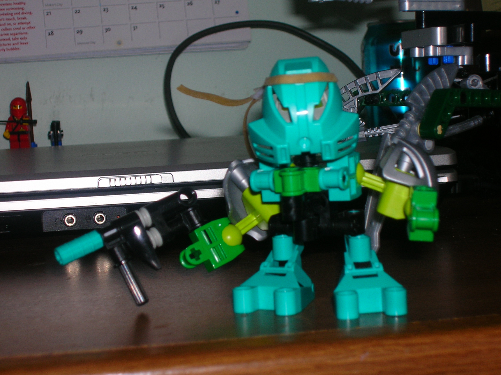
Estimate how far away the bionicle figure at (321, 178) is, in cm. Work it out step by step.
Endpoints: (338, 93), (233, 310)
Physical span ≈ 8.6 cm
Span in pixels = sqrt((338 - 233)^2 + (310 - 93)^2) = 241 px
Focal length ≈ 1130 px
Distance = focal length * physical span / span in pixels = 1130 * 8.6 / 241 = 40.3 cm
